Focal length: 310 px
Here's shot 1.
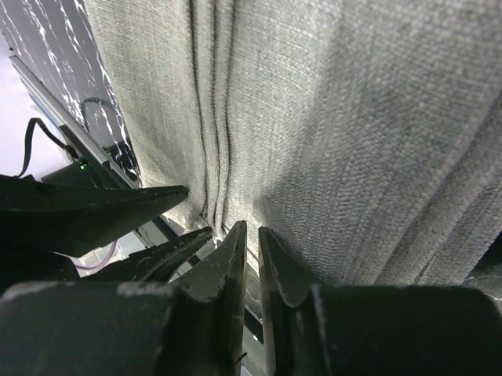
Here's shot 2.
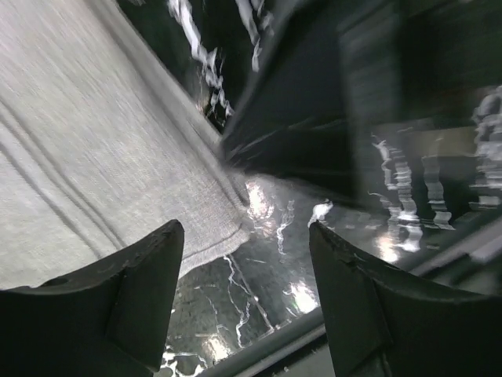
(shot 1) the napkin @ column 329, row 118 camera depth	0.085 meters.
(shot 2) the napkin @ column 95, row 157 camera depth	0.182 meters.
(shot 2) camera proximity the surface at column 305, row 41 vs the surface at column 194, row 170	The surface at column 305, row 41.
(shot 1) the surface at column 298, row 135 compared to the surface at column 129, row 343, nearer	The surface at column 129, row 343.
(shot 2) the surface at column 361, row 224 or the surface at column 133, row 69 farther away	The surface at column 361, row 224.
